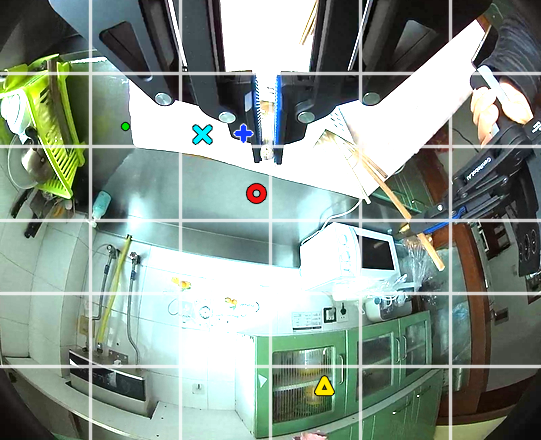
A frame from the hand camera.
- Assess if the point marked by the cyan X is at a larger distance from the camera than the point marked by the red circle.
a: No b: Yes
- a
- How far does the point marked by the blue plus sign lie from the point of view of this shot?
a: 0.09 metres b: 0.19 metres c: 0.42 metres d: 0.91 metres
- a
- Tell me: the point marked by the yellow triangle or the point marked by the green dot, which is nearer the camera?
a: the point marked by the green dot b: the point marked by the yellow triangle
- a
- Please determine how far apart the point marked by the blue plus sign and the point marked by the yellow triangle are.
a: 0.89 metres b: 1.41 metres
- a
